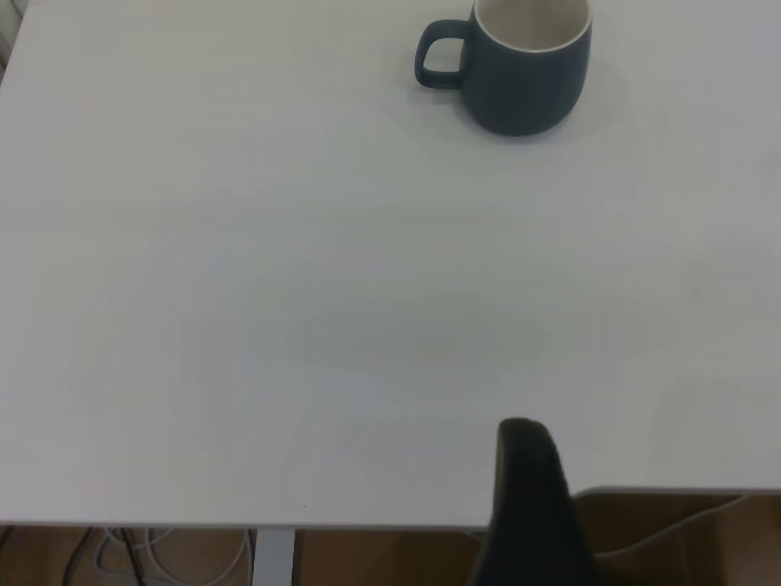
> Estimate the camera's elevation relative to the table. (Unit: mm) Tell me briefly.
The lens's height over the table is 454 mm.
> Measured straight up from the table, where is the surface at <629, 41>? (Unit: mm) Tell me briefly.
Relative to the table, the height of the surface at <629, 41> is 0 mm.
